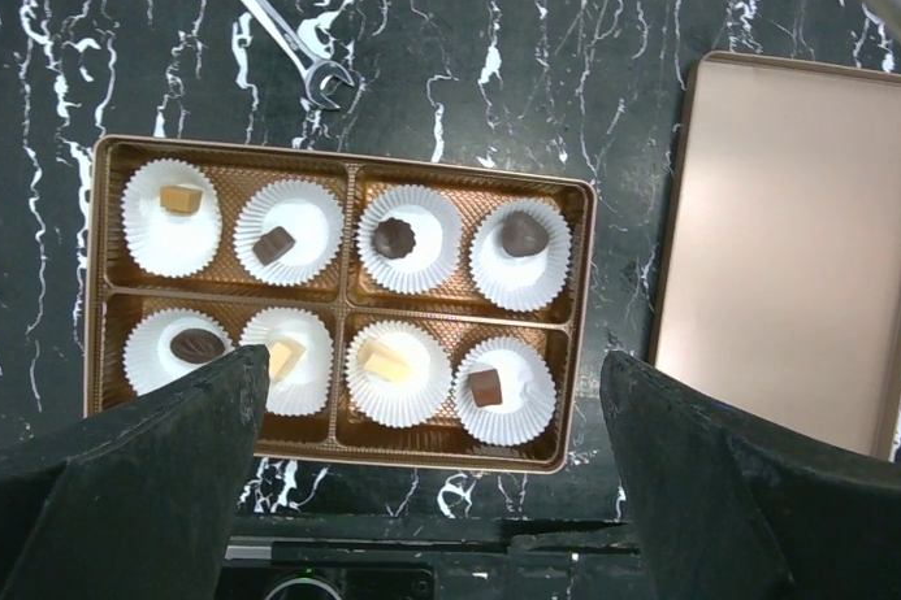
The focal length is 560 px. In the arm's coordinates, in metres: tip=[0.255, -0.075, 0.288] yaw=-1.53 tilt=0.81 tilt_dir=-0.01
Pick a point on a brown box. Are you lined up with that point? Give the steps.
Brown box: pixel (102, 282)
Spot straight below the gripper: (416, 293)
Offset right in the picture ≈ -0.204 m
Offset up in the picture ≈ 0.008 m
Picture right, in the arm's axes = (cos(yaw), sin(yaw)) = (cos(-1.53), sin(-1.53)) = (0.041, -0.999)
Picture up, in the arm's axes = (-sin(yaw), cos(yaw)) = (0.999, 0.041)
Move = offset right × picture right + offset up × picture up = -0.204 × (0.041, -0.999) + 0.008 × (0.999, 0.041) = (0.000, 0.204) m
Target = tip + move = (0.255, -0.075) + (0.000, 0.204) = (0.255, 0.129) m
Distance to move = √(0.000² + 0.204²) = 0.204 m
Lined up (within 0.02 m)? 0.204 ≥ 0.02, so no
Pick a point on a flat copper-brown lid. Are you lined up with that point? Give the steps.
Flat copper-brown lid: pixel (797, 237)
Spot straight below the gripper: (416, 293)
Offset right in the picture ≈ 0.293 m
Offset up in the picture ≈ 0.043 m
Picture right, in the arm's axes = (cos(yaw), sin(yaw)) = (cos(-1.53), sin(-1.53)) = (0.041, -0.999)
Picture up, in the arm's axes = (-sin(yaw), cos(yaw)) = (0.999, 0.041)
Move = offset right × picture right + offset up × picture up = 0.293 × (0.041, -0.999) + 0.043 × (0.999, 0.041) = (0.055, -0.291) m
Target = tip + move = (0.255, -0.075) + (0.055, -0.291) = (0.310, -0.366) m
Distance to move = √(0.055² + (-0.291)²) = 0.296 m
Lined up (within 0.02 m)? 0.296 ≥ 0.02, so no
